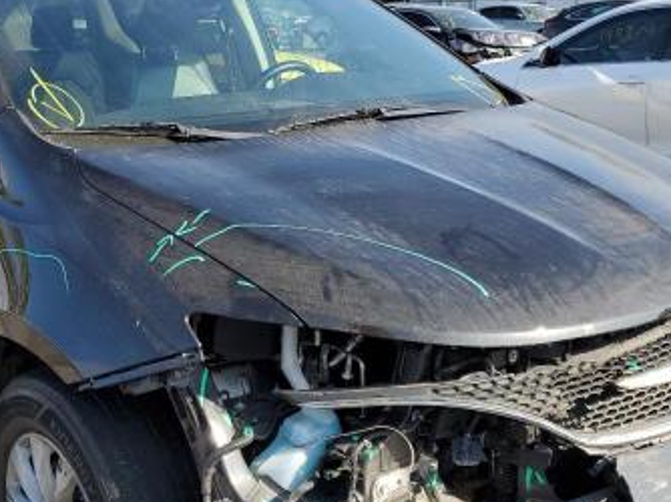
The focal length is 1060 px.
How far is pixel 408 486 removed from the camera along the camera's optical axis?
6.98ft

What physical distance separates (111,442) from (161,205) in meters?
0.55

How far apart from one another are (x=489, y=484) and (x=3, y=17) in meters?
1.95

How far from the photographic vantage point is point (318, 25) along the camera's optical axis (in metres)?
3.85

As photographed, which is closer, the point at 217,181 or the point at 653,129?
the point at 217,181

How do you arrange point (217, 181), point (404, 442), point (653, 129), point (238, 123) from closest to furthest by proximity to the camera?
point (404, 442) < point (217, 181) < point (238, 123) < point (653, 129)

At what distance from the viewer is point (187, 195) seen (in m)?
2.44

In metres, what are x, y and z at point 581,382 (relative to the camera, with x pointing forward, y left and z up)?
(2.20, -0.50, -0.27)

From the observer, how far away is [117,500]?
2263mm

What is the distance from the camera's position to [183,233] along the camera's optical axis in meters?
2.33

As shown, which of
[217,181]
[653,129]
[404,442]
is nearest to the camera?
[404,442]

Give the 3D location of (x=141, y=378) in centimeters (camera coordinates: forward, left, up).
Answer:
(222, 41, -27)

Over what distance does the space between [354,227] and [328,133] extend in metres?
0.71

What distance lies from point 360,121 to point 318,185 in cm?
66

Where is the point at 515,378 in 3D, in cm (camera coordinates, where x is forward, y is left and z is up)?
(215, -36, -26)

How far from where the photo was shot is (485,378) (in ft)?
6.98

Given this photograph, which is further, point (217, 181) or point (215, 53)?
point (215, 53)

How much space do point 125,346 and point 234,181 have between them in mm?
524

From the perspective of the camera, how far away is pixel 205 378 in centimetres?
217

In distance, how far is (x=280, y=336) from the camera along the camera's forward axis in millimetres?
2214

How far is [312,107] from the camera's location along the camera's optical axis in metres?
3.24

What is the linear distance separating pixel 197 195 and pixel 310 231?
295mm
